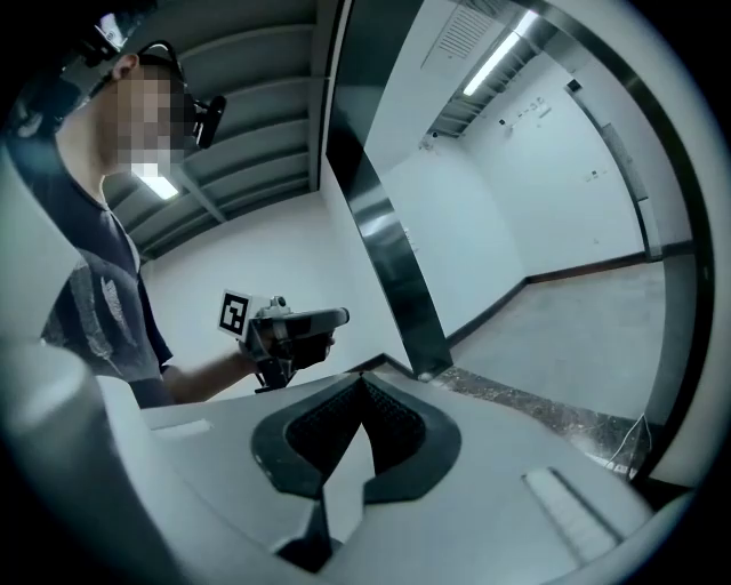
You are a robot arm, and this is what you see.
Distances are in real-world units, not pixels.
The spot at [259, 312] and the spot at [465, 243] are 2.7 metres apart.
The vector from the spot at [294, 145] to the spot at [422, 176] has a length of 1.8 metres.
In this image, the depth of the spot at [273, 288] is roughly 2.1 metres.
